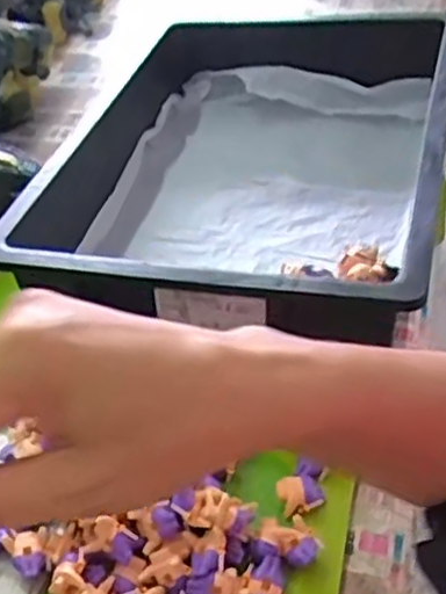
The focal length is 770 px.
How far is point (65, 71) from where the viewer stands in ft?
3.127

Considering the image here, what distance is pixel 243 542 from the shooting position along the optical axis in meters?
0.441

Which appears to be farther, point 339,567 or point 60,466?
point 339,567

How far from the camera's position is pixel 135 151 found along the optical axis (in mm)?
758

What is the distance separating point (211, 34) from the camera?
80.1 centimetres

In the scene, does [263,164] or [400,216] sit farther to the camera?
[263,164]

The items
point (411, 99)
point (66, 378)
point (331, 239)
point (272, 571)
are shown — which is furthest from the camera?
point (411, 99)

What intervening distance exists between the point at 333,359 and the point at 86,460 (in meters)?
0.094

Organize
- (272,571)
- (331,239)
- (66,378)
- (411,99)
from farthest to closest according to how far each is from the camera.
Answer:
(411,99), (331,239), (272,571), (66,378)

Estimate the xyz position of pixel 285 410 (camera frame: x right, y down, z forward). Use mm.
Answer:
(21, 38, 253)

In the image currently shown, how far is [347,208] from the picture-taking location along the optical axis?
69.1 centimetres

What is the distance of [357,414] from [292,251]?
0.393 metres

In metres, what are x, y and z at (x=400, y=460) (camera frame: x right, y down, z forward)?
(0.069, 0.064, 0.299)

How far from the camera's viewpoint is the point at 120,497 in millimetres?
236

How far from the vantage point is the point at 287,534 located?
43.8 cm

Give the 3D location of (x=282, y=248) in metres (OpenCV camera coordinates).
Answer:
(0.050, -0.040, 0.663)

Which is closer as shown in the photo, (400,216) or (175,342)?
(175,342)

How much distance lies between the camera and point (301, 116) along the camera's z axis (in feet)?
2.619

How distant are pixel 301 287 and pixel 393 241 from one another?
0.198m

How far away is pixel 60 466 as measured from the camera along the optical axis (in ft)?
0.762

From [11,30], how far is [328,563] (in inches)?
25.46

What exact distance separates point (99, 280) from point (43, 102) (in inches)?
17.01

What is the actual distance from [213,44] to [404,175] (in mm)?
234
